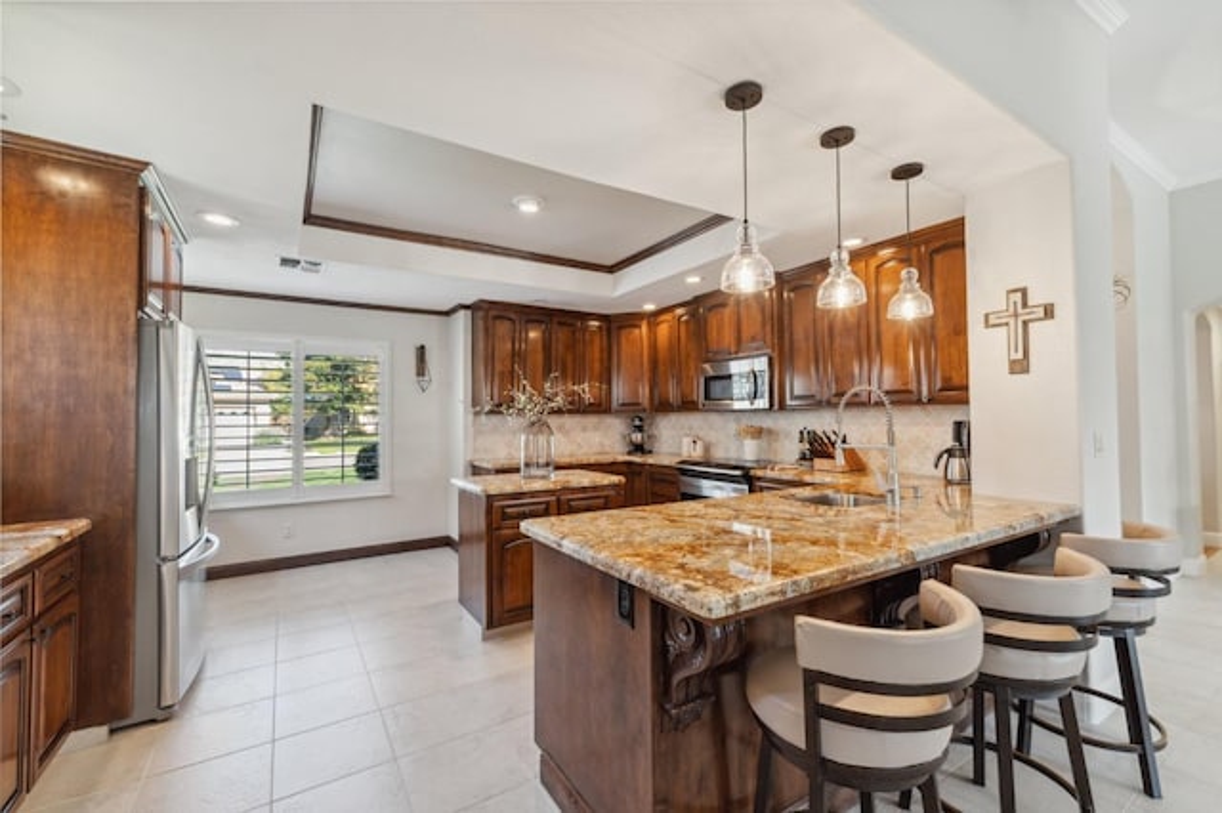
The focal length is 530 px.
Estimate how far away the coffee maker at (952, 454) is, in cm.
311.3
